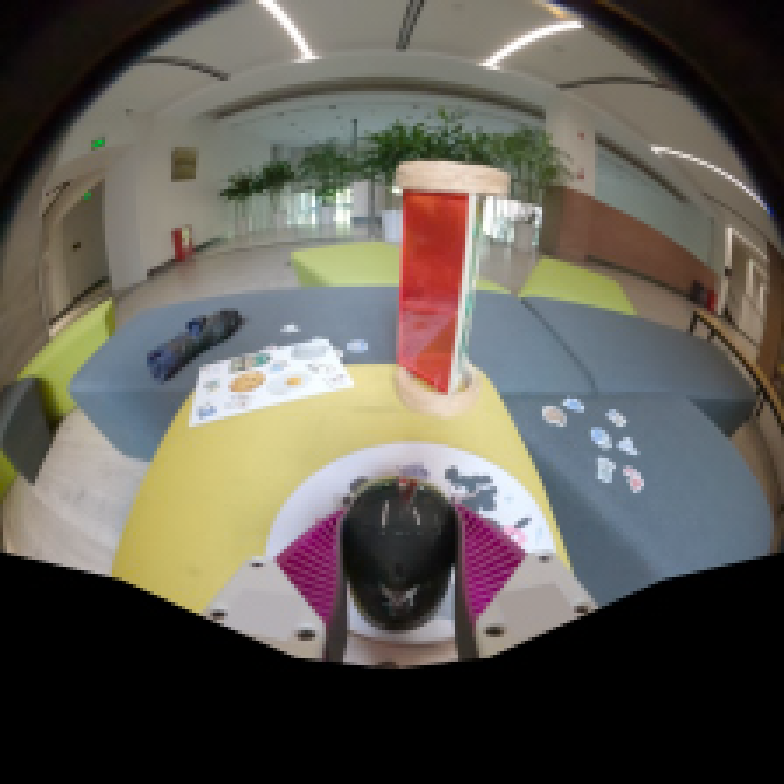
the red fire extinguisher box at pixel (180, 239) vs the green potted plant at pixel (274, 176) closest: The red fire extinguisher box
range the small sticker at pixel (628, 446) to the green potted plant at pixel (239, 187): 700.4 cm
